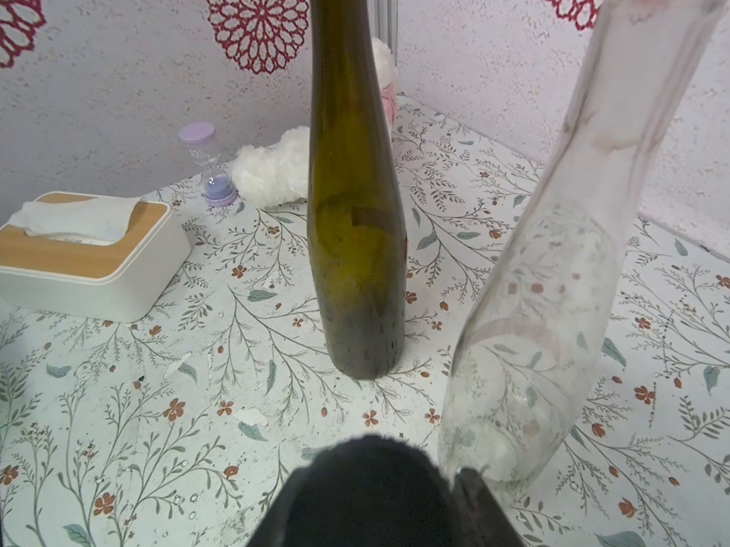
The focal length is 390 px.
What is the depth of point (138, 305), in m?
0.422
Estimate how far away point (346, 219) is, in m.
0.252
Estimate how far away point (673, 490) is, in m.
0.305
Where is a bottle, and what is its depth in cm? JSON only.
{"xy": [356, 217], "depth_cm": 25.1}
